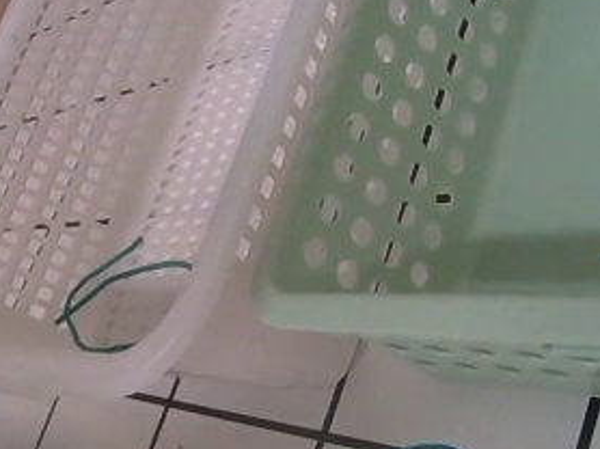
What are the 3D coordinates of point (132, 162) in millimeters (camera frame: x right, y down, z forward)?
(-96, -35, 493)

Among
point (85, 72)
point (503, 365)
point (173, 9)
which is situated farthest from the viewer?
point (173, 9)

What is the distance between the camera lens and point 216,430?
1.164 feet

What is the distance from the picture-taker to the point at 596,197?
0.288 meters

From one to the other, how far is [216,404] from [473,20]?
0.603ft

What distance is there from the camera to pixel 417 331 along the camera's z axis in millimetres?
202

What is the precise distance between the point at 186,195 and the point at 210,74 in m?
0.083

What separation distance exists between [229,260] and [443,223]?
10.4 centimetres

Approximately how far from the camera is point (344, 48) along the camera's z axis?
0.929 feet

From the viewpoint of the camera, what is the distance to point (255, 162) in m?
0.241

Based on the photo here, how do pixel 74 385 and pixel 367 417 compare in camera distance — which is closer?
pixel 74 385

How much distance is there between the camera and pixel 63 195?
47.2 centimetres

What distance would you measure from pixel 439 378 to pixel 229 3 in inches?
12.35

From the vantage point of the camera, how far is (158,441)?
37.6cm

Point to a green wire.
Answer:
(67, 314)

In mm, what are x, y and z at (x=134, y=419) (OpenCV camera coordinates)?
(-79, 93, 396)

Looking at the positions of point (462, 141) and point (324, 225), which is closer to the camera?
point (324, 225)

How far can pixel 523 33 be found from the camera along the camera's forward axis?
344mm
